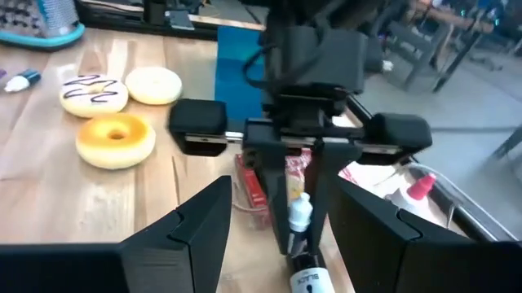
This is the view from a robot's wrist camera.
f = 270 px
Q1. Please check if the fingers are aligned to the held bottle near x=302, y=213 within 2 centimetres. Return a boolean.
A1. False

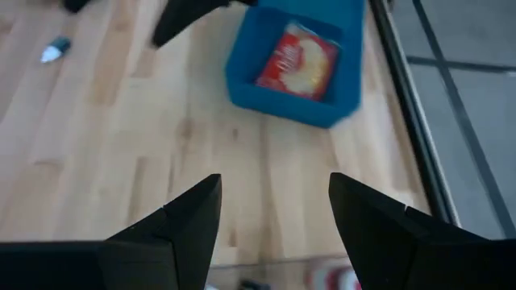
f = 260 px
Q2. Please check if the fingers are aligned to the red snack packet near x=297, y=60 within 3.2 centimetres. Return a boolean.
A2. False

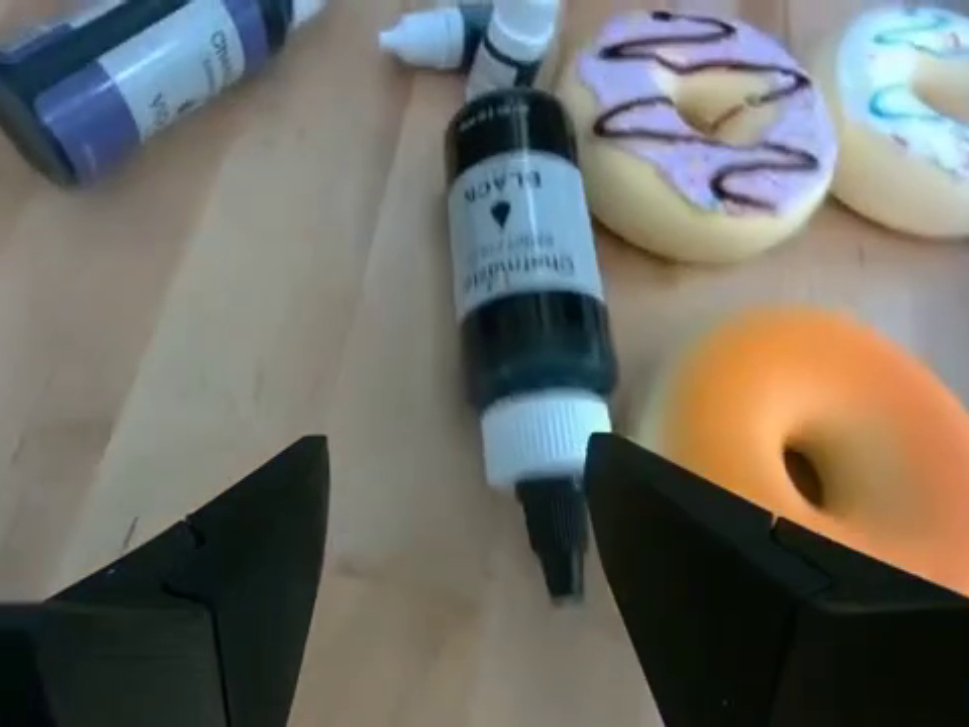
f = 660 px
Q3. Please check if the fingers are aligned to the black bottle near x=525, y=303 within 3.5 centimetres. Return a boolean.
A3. True

